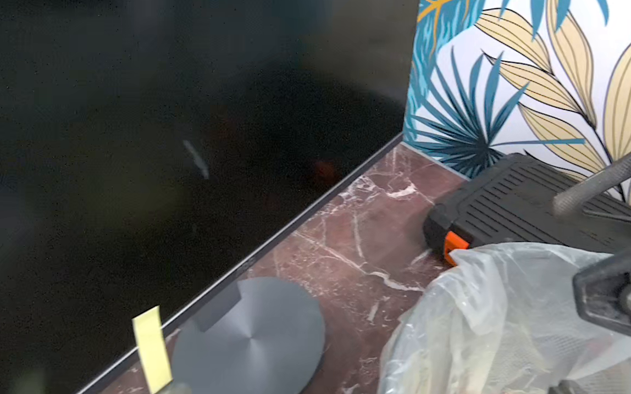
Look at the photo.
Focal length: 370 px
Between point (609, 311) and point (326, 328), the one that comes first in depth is point (609, 311).
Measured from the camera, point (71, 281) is 11 inches away.
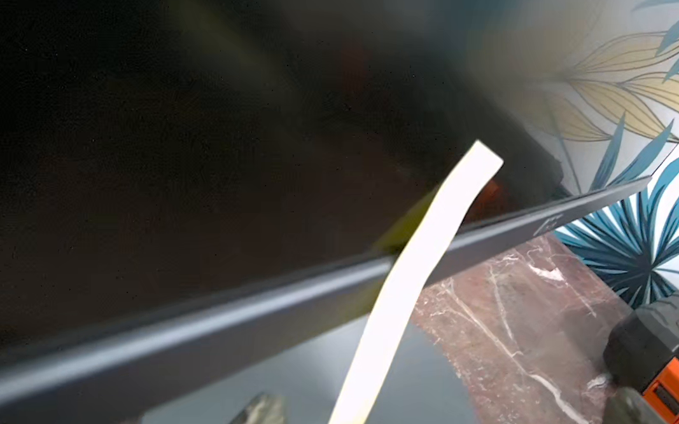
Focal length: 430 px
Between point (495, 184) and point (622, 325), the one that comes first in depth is point (495, 184).
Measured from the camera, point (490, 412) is 13 inches away.
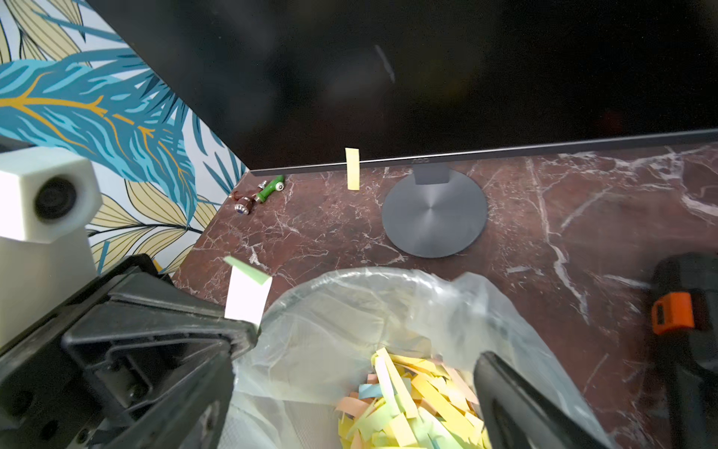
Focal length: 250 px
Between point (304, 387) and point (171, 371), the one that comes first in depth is point (171, 371).
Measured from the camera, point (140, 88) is 23 inches away.
